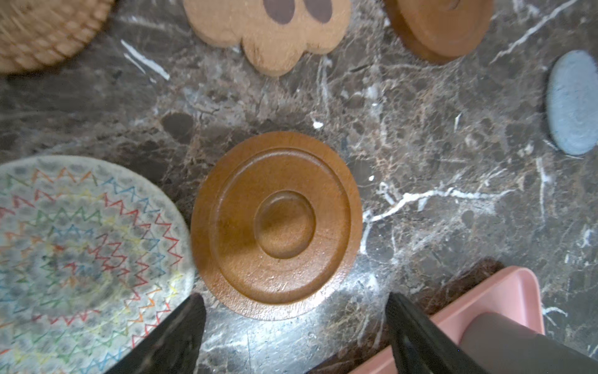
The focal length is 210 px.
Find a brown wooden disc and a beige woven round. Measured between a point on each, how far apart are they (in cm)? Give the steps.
Brown wooden disc: pixel (276, 223), depth ~ 13.0 cm
Beige woven round: pixel (81, 259), depth ~ 10.2 cm
Gap in the image plane ~ 9.3 cm
Depth gap = 13.0 - 10.2 = 2.8 cm
Distance = sqrt(gap in the image plane**2 + depth gap**2) = sqrt(9.3**2 + 2.8**2) = 9.7 cm
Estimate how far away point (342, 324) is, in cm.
15.8
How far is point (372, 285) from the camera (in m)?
0.165
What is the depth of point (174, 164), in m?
0.119
